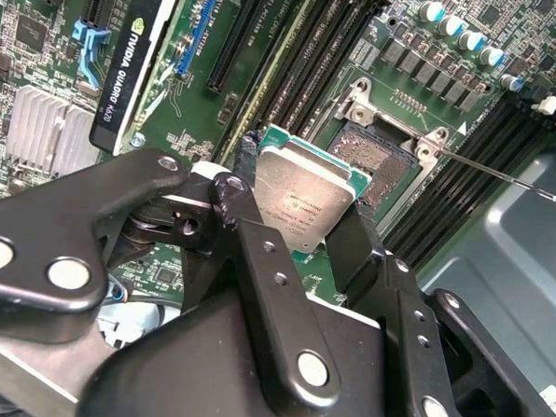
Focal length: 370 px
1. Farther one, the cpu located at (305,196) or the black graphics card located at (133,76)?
The cpu.
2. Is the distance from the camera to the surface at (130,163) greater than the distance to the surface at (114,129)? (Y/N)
N.
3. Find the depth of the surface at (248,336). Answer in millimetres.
71mm.
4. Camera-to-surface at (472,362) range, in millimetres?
102mm.
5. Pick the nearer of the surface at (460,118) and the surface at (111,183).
The surface at (111,183).
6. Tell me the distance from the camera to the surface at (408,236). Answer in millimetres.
245mm.
